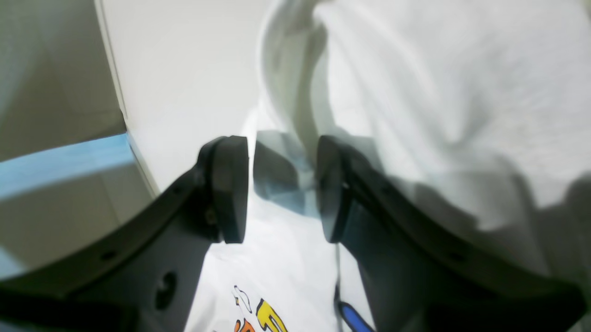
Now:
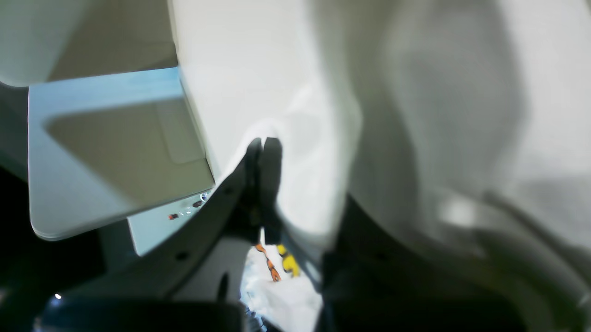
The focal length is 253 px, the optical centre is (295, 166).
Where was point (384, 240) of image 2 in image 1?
on the gripper
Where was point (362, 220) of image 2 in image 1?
on the gripper
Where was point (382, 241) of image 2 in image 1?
on the gripper
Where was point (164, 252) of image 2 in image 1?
on the gripper
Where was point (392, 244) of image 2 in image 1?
on the gripper
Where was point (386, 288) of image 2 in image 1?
on the gripper
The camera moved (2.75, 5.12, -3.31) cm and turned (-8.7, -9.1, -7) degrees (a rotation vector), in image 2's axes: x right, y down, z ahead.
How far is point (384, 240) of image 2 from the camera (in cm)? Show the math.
In image 1: it moves with the camera, so can't triangulate
Depth ≈ 6.5 cm
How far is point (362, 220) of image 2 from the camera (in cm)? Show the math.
In image 1: it moves with the camera, so can't triangulate
Depth ≈ 7.3 cm
